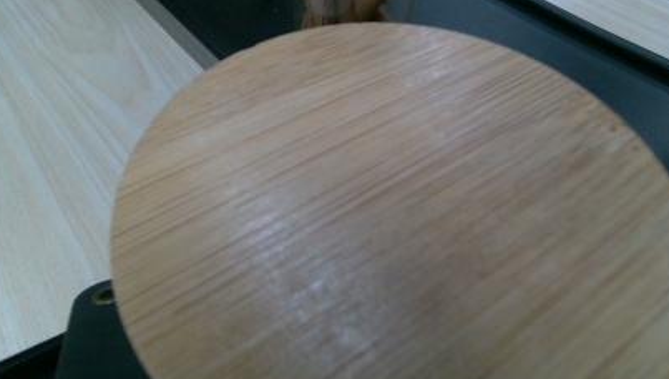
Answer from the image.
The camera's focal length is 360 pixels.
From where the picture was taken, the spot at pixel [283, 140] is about 4.4 centimeters away.
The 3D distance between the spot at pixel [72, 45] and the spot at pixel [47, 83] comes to 3.4 centimeters.
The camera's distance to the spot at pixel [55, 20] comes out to 23.7 centimeters.
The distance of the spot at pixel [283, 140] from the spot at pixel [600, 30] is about 27.4 centimeters.
